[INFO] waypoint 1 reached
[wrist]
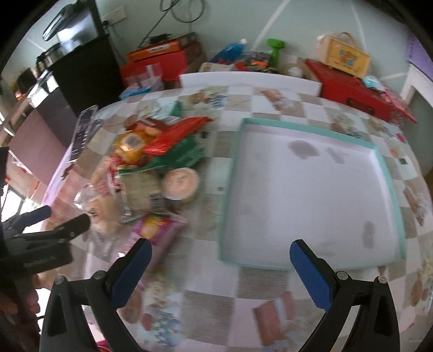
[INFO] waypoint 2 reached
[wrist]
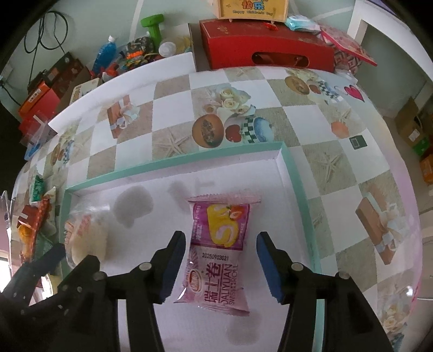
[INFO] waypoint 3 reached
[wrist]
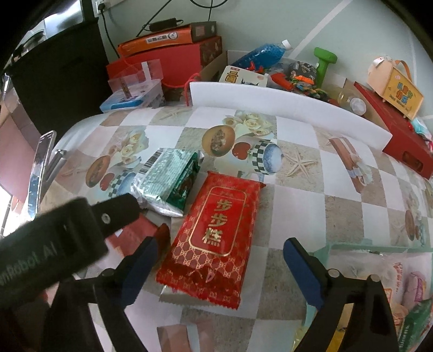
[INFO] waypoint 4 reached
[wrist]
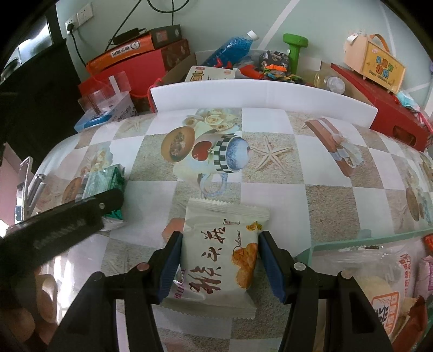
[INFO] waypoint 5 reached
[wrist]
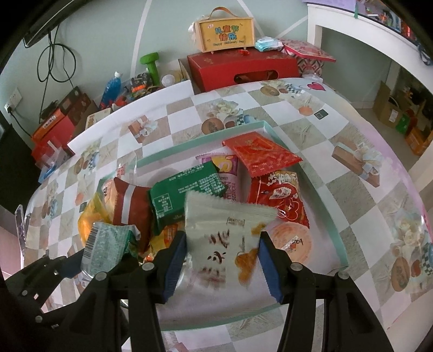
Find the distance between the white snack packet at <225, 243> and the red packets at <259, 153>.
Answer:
11.3 centimetres
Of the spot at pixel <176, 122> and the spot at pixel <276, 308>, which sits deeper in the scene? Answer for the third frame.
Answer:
The spot at pixel <176, 122>
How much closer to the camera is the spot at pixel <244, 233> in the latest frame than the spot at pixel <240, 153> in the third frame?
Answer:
8.0 centimetres
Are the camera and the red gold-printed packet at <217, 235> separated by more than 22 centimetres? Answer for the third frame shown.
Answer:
No
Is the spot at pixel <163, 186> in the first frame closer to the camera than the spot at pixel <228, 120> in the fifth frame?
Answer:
Yes
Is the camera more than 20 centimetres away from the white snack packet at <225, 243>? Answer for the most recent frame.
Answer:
No
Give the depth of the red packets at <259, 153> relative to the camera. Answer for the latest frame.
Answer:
18.0 centimetres
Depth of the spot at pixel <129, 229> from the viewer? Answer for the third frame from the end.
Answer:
12.5 centimetres
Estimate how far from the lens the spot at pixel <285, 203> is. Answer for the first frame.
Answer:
21.1 centimetres
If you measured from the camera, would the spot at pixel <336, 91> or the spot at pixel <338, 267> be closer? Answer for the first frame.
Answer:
The spot at pixel <338, 267>
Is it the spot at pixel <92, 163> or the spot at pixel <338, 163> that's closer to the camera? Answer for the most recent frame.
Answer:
The spot at pixel <338, 163>
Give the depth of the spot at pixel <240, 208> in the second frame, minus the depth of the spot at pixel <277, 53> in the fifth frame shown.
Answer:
-27.8 centimetres
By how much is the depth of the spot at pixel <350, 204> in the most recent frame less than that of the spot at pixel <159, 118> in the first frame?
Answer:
11.8 centimetres
